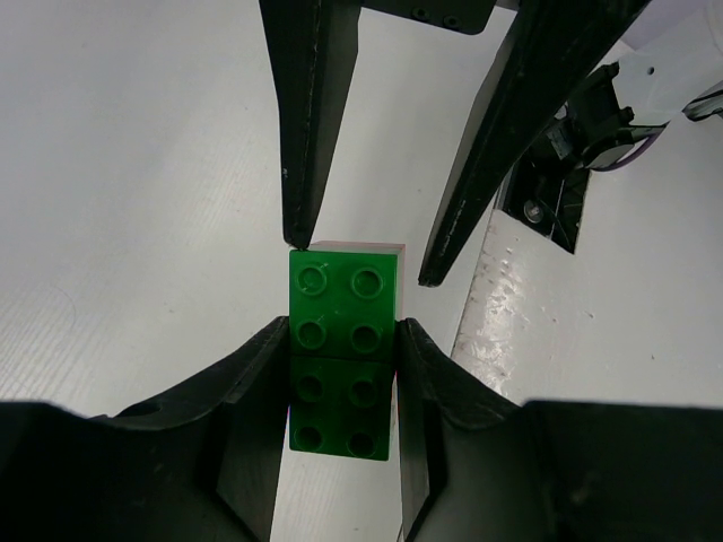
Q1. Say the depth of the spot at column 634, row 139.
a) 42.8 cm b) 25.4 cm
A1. a) 42.8 cm

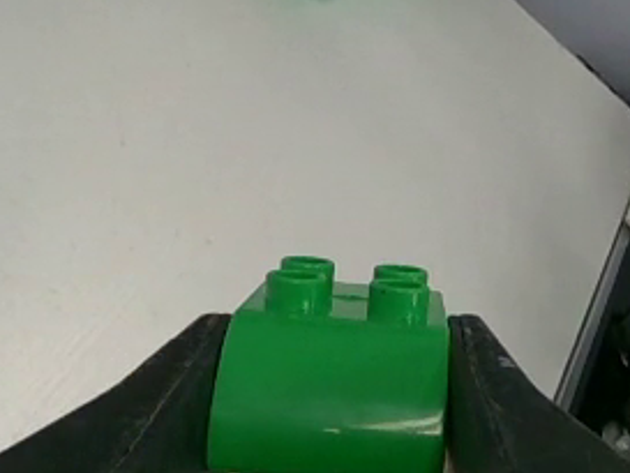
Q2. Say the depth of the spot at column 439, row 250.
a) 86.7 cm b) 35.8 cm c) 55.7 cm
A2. c) 55.7 cm

